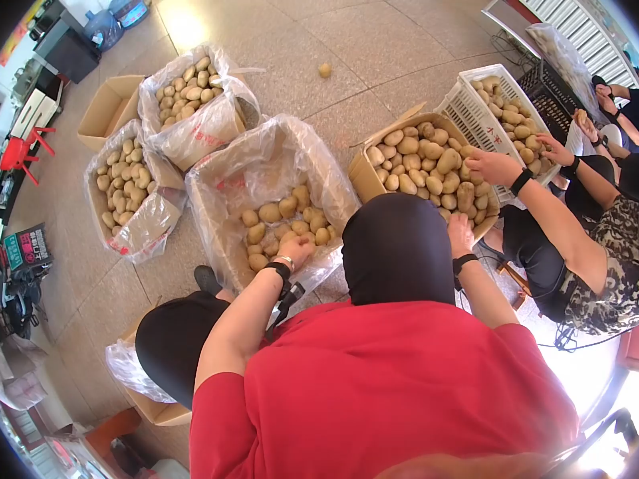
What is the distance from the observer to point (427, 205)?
33.0 cm

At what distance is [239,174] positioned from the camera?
0.743m

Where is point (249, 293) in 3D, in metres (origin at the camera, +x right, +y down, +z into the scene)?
(-0.117, 0.090, 0.392)

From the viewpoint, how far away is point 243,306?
366 millimetres

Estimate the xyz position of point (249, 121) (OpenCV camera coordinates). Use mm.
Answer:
(-280, -470, 870)

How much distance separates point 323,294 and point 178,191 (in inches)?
23.26

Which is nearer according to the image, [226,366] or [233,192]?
[226,366]

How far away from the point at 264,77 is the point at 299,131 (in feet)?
1.631

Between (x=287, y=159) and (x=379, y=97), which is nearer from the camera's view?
(x=287, y=159)

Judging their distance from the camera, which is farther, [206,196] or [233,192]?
[233,192]

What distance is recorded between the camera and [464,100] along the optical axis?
640 millimetres

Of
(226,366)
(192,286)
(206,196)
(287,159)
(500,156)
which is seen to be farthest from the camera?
(192,286)

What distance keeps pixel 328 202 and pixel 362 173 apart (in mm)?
145

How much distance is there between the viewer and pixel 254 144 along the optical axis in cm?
62.4

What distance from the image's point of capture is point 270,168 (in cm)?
78.7

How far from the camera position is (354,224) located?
366mm

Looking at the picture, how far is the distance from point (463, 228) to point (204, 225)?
0.671 metres

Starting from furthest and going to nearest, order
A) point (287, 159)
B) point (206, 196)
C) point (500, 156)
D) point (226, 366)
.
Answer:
point (287, 159) > point (206, 196) > point (500, 156) > point (226, 366)

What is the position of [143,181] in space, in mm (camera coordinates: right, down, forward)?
(-596, -196, 652)

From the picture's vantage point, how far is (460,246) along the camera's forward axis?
1.670 feet

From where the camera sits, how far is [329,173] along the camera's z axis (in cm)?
59.4

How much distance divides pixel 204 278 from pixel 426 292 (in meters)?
0.682

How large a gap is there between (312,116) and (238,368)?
33.21 inches
